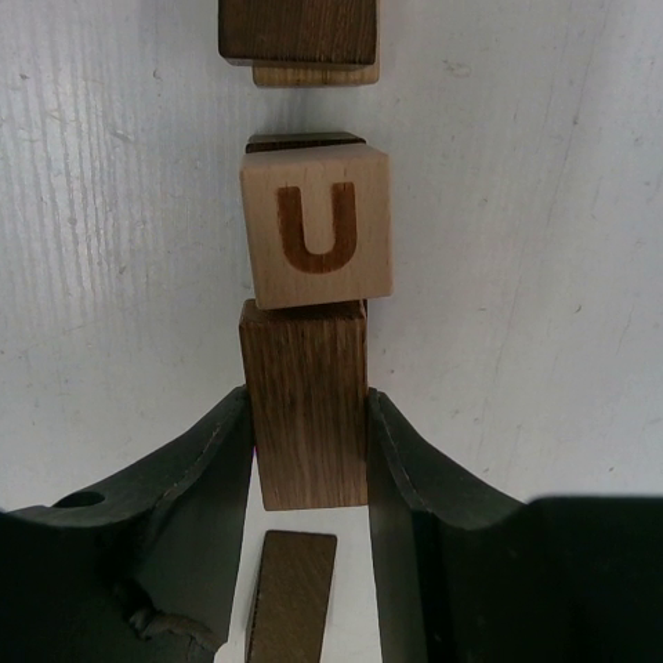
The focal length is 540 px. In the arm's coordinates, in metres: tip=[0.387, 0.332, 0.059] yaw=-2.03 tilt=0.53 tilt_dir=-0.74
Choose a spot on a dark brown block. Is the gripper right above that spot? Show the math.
Dark brown block: pixel (286, 629)
Going straight down, the gripper lands at: (311, 399)
Offset right in the picture ≈ -0.009 m
Offset up in the picture ≈ -0.118 m
Picture right, in the arm's axes = (cos(yaw), sin(yaw)) = (cos(-2.03), sin(-2.03)) = (-0.443, -0.896)
Picture up, in the arm's axes = (-sin(yaw), cos(yaw)) = (0.896, -0.443)
Move = offset right * picture right + offset up * picture up = -0.009 * (-0.443, -0.896) + (-0.118) * (0.896, -0.443) = (-0.102, 0.060) m
Goal = tip + move = (0.387, 0.332) + (-0.102, 0.060) = (0.285, 0.392) m
Length of the move = sqrt((-0.102)^2 + 0.060^2) = 0.118 m
Lined up (within 0.02 m)? 0.118 >= 0.02, so no
